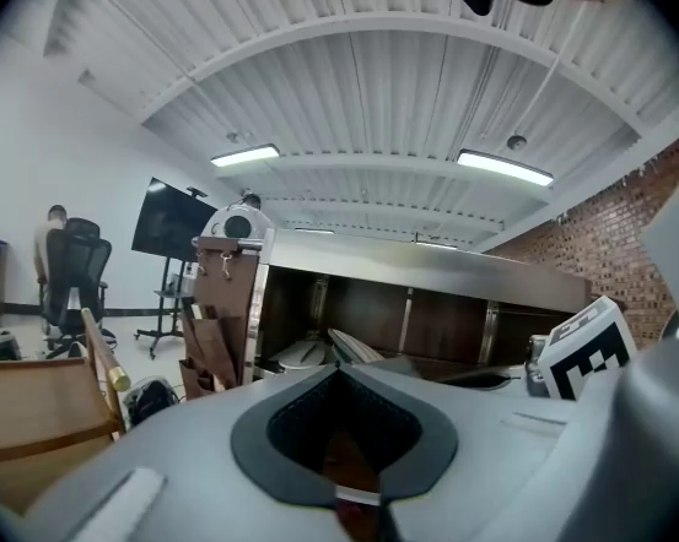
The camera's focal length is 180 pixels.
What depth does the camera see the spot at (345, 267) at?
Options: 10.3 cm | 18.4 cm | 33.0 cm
33.0 cm
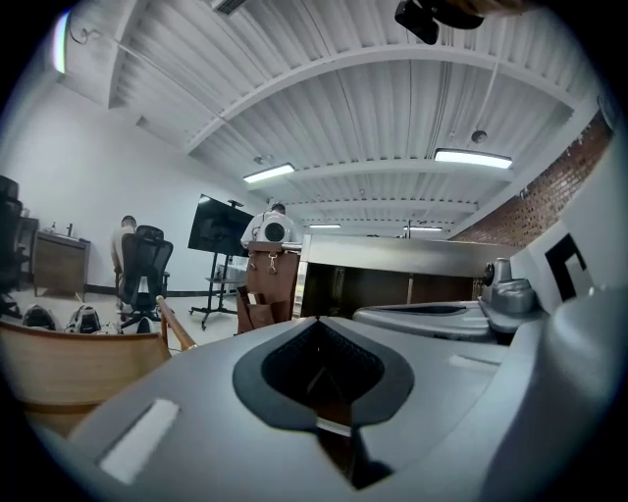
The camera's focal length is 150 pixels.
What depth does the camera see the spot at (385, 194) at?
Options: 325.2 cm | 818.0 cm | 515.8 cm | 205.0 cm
325.2 cm
